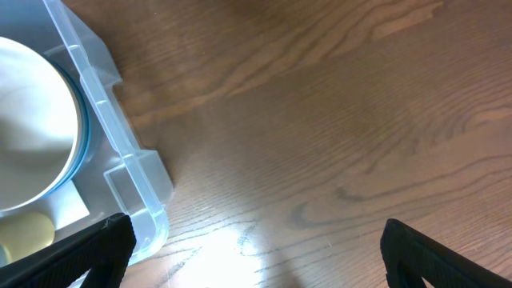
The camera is 35.9 cm above the work surface.
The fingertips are 26.6 cm off the work surface.
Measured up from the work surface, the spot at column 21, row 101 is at 3.8 cm.
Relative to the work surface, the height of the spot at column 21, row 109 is 3.6 cm.
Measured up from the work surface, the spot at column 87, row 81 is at 12.6 cm.
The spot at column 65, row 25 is 12.7 cm above the work surface.
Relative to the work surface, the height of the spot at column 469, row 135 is 0.0 cm.
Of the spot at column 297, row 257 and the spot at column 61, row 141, the spot at column 297, row 257 is lower.
